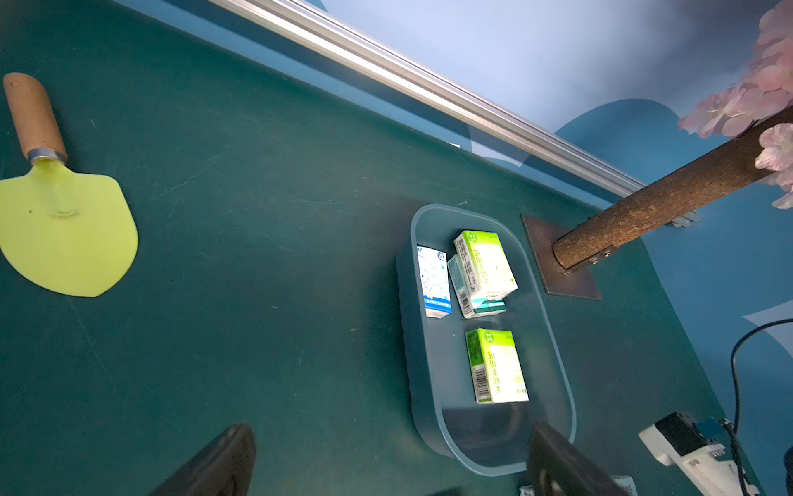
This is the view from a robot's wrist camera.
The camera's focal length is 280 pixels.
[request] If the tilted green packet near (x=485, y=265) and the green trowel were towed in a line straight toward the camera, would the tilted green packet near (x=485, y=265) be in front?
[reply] no
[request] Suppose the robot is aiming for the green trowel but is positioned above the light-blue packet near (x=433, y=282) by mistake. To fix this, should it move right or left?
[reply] left
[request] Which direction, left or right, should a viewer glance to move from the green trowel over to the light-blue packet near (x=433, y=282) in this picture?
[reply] right
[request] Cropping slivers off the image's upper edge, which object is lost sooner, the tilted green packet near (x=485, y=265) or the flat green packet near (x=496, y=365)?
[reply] the tilted green packet
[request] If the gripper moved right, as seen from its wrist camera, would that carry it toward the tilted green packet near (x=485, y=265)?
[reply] yes
